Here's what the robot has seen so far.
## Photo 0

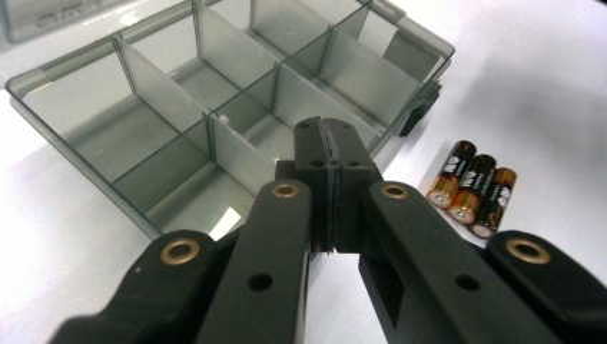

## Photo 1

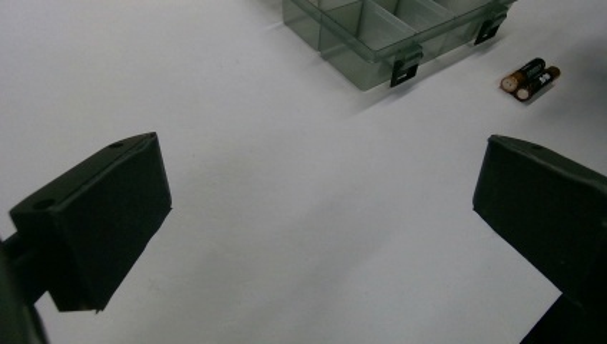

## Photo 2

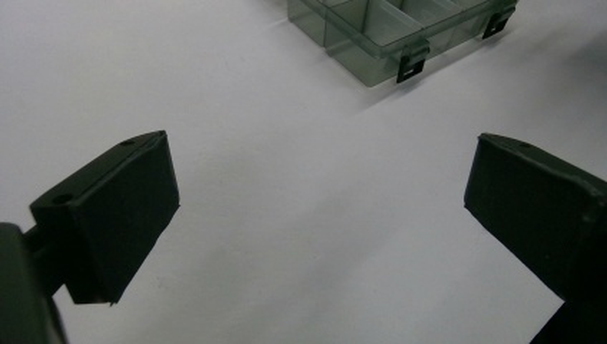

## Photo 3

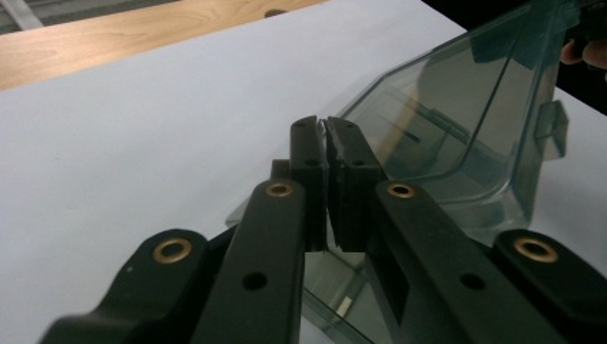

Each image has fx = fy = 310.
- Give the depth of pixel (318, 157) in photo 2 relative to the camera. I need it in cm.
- approximately 22.2 cm
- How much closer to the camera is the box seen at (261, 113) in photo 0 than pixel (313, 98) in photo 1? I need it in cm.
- 7.6 cm
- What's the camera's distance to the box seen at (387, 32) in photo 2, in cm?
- approximately 27.3 cm
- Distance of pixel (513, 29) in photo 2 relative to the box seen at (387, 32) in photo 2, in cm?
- approximately 15.4 cm
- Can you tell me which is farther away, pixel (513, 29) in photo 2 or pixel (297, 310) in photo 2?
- pixel (513, 29) in photo 2
